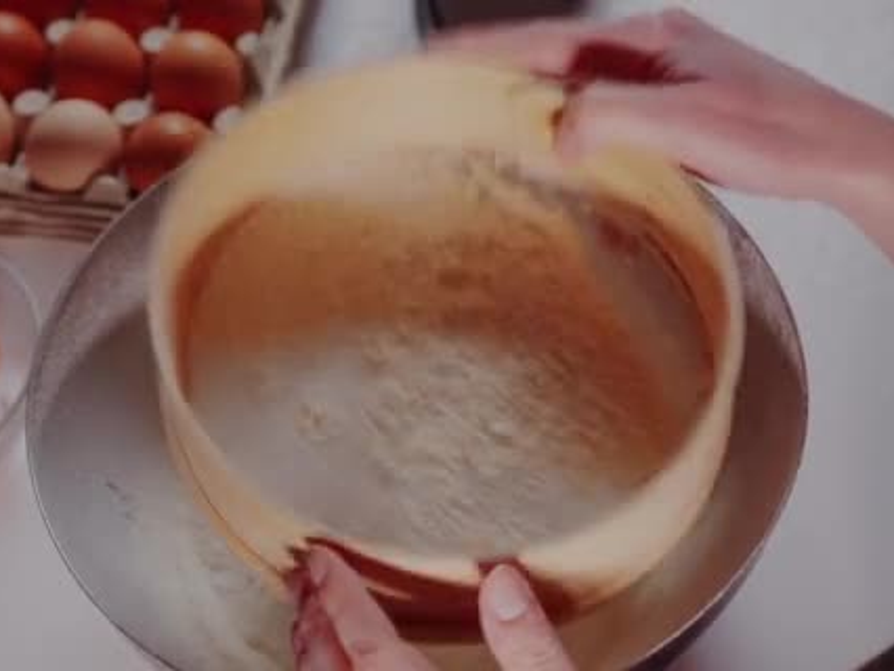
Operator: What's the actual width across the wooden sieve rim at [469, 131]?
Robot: approx. 21.6 centimeters
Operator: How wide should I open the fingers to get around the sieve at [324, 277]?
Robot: approx. 22.3 centimeters
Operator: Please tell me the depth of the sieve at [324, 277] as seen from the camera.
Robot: approx. 81.3 centimeters
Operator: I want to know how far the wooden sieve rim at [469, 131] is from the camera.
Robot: approx. 80.1 centimeters
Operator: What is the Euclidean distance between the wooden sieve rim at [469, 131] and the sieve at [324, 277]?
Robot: approx. 7.9 centimeters
